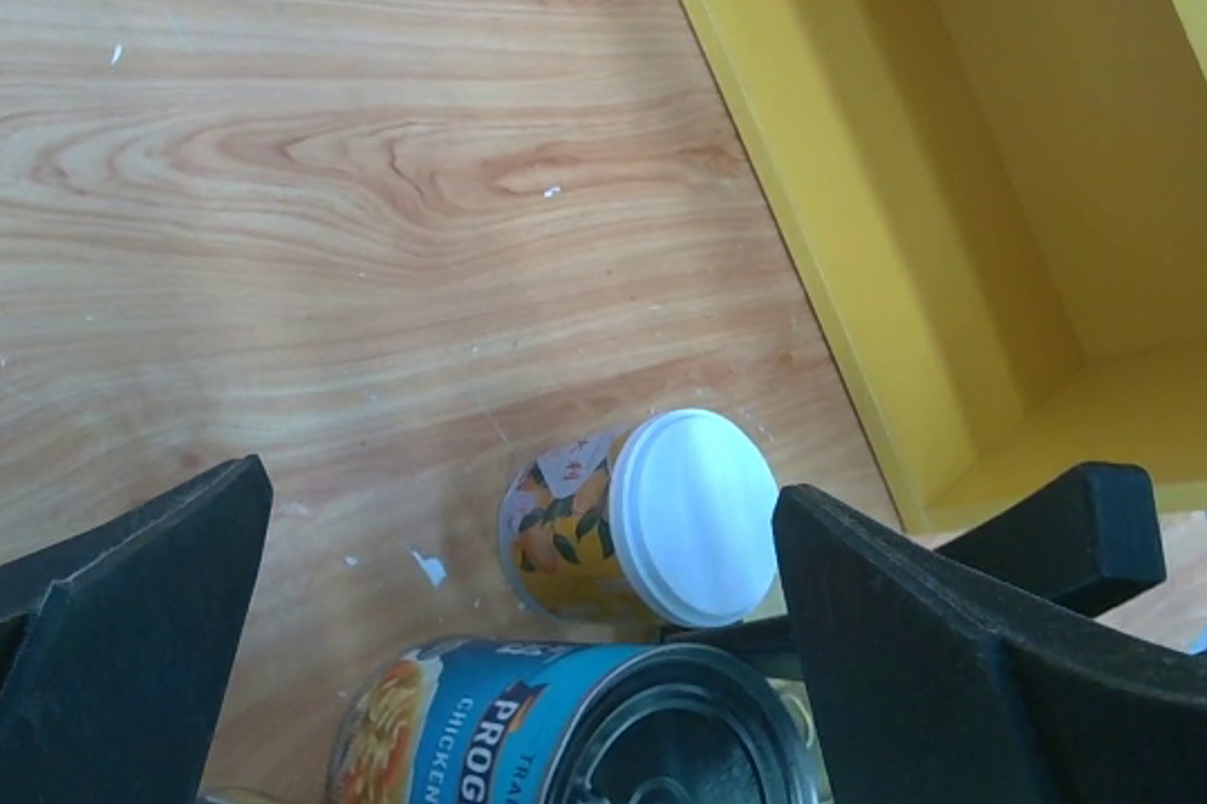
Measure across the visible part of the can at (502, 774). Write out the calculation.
True size: about 13.5 cm
Edge pixels: (333, 770), (814, 784)
Apparent size = sqrt((814 - 333)^2 + (784 - 770)^2) = 481 px
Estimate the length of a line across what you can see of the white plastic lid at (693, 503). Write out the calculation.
True size: about 6.4 cm
Edge pixels: (693, 410), (693, 625)
Apparent size = 625 - 410 = 215 px
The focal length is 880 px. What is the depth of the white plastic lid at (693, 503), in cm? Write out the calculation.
Depth = focal length * true size / apparent size = 880 * 6.4 / 215 = 26.2 cm
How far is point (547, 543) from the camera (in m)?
0.282
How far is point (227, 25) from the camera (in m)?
0.293
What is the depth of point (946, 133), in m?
0.520
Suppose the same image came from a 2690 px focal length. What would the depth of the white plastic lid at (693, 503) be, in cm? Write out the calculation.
Depth = focal length * true size / apparent size = 2690 * 6.4 / 215 = 80.1 cm
